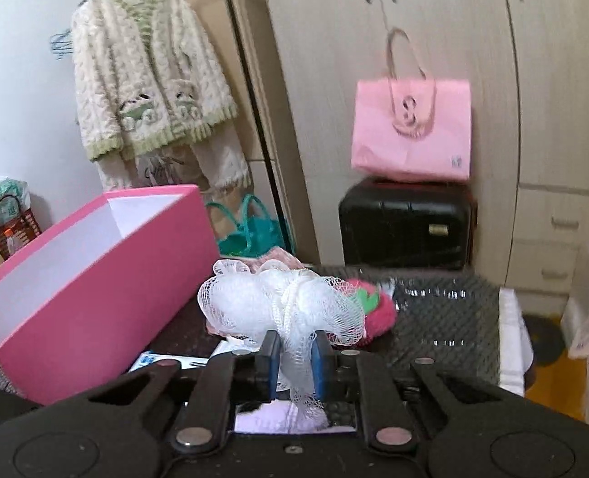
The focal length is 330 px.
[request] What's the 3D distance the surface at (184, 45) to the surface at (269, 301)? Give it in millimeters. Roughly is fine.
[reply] 1178 millimetres
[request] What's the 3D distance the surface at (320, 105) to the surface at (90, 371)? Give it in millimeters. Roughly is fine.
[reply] 954 millimetres
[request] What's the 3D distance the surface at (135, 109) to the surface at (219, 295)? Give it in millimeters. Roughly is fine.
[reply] 998 millimetres
